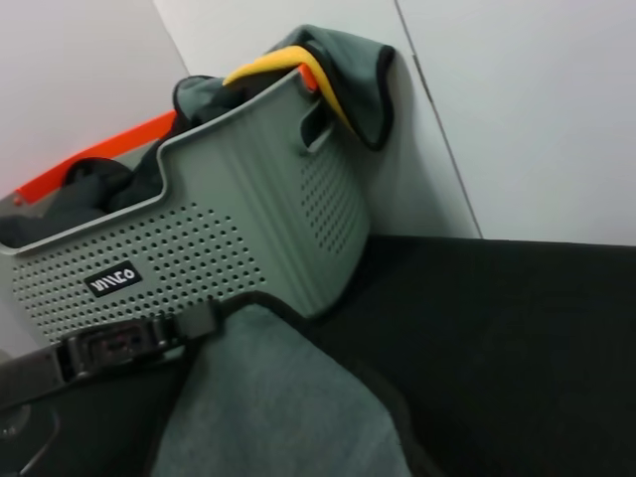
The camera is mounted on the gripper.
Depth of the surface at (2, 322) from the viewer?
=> 75 cm
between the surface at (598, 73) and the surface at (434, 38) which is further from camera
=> the surface at (434, 38)
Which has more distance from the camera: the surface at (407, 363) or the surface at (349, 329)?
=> the surface at (349, 329)
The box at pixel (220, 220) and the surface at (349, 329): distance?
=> 16 cm
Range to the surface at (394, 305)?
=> 55 cm
